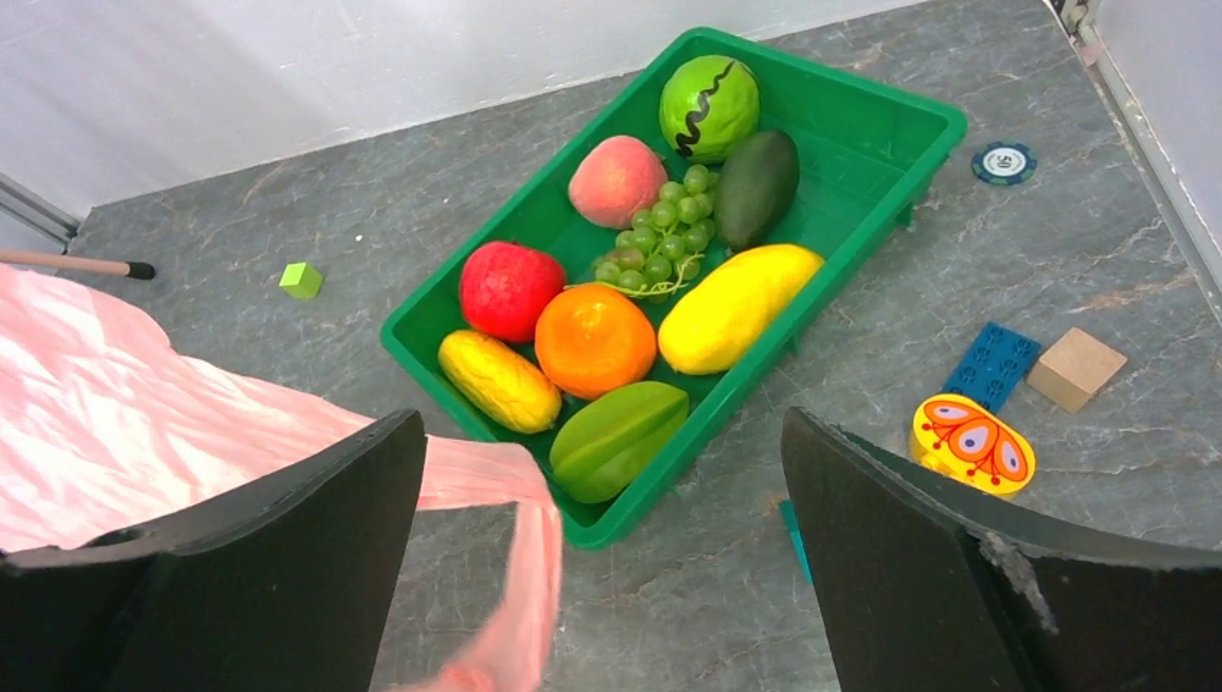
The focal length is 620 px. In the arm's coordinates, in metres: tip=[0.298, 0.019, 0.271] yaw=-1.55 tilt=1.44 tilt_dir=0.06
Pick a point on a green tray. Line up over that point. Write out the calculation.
Green tray: at (865, 108)
Where the gripper would land: (739, 599)
Gap right in the image ≈ 0.131 m
Gap up in the image ≈ 0.316 m
Image right, in the arm's axes = (cos(yaw), sin(yaw)) = (cos(-1.55), sin(-1.55)) = (0.021, -1.000)
Image up, in the arm's axes = (-sin(yaw), cos(yaw)) = (1.000, 0.021)
Move = gap right × image right + gap up × image up = 0.131 × (0.021, -1.000) + 0.316 × (1.000, 0.021) = (0.319, -0.124) m
New position = tip + move = (0.298, 0.019) + (0.319, -0.124) = (0.617, -0.105) m
Length of the move = √(0.319² + (-0.124)²) = 0.342 m
Lined up before the move (within 0.02 m)? 0.342 ≥ 0.02, so no
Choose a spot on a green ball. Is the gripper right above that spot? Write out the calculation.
Green ball: at (708, 107)
Where the gripper would land: (739, 599)
Gap right in the image ≈ 0.023 m (measured parallel to the ground, though from here the point appears left of the landing spot)
Gap up in the image ≈ 0.326 m
Image right, in the arm's axes = (cos(yaw), sin(yaw)) = (cos(-1.55), sin(-1.55)) = (0.021, -1.000)
Image up, in the arm's axes = (-sin(yaw), cos(yaw)) = (1.000, 0.021)
Move = gap right × image right + gap up × image up = 0.023 × (0.021, -1.000) + 0.326 × (1.000, 0.021) = (0.326, -0.016) m
New position = tip + move = (0.298, 0.019) + (0.326, -0.016) = (0.624, 0.003) m
Length of the move = √(0.326² + (-0.016)²) = 0.326 m
Lined up (within 0.02 m)? 0.326 ≥ 0.02, so no
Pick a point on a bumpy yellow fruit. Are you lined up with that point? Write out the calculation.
Bumpy yellow fruit: at (499, 379)
Where the gripper would land: (739, 599)
Gap right in the image ≈ -0.140 m
Gap up in the image ≈ 0.139 m
Image right, in the arm's axes = (cos(yaw), sin(yaw)) = (cos(-1.55), sin(-1.55)) = (0.021, -1.000)
Image up, in the arm's axes = (-sin(yaw), cos(yaw)) = (1.000, 0.021)
Move = gap right × image right + gap up × image up = -0.140 × (0.021, -1.000) + 0.139 × (1.000, 0.021) = (0.136, 0.143) m
New position = tip + move = (0.298, 0.019) + (0.136, 0.143) = (0.434, 0.162) m
Length of the move = √(0.136² + 0.143²) = 0.197 m
Lined up (within 0.02 m)? 0.197 ≥ 0.02, so no
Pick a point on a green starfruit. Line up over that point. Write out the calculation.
Green starfruit: at (617, 437)
Where the gripper would land: (739, 599)
Gap right in the image ≈ -0.057 m
Gap up in the image ≈ 0.087 m
Image right, in the arm's axes = (cos(yaw), sin(yaw)) = (cos(-1.55), sin(-1.55)) = (0.021, -1.000)
Image up, in the arm's axes = (-sin(yaw), cos(yaw)) = (1.000, 0.021)
Move = gap right × image right + gap up × image up = -0.057 × (0.021, -1.000) + 0.087 × (1.000, 0.021) = (0.086, 0.059) m
New position = tip + move = (0.298, 0.019) + (0.086, 0.059) = (0.384, 0.078) m
Length of the move = √(0.086² + 0.059²) = 0.104 m
Lined up before the move (within 0.02 m)? 0.104 ≥ 0.02, so no
